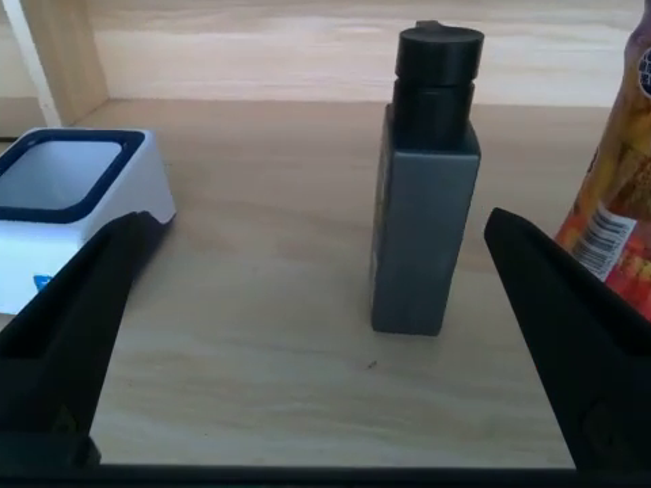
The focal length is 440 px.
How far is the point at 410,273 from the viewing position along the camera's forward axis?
0.658 feet

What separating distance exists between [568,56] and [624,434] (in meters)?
0.450

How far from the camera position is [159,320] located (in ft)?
0.763

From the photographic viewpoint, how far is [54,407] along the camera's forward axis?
69 mm

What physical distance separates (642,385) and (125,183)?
0.773 feet

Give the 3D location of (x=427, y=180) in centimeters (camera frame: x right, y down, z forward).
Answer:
(3.8, -2.4, 17.0)

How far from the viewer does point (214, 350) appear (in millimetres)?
219

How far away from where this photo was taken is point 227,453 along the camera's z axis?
178 mm

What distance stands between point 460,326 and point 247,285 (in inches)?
4.70

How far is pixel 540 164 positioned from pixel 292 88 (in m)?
0.252

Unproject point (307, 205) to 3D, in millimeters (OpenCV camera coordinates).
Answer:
(-15, -29, 329)

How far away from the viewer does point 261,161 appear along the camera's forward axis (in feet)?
1.256

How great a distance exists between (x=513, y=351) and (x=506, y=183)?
17.8cm

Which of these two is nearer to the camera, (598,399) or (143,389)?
(598,399)

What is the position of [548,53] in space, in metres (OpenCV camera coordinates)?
(0.208, -0.179, 0.432)

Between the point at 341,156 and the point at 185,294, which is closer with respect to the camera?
the point at 185,294

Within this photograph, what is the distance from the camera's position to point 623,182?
0.189 meters

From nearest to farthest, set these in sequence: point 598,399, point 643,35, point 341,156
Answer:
point 598,399 < point 643,35 < point 341,156

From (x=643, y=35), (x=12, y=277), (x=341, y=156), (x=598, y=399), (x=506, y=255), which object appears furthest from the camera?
(x=341, y=156)

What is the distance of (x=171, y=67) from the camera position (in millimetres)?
475

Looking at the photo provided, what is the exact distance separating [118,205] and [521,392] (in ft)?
0.724

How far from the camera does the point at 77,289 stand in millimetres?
87
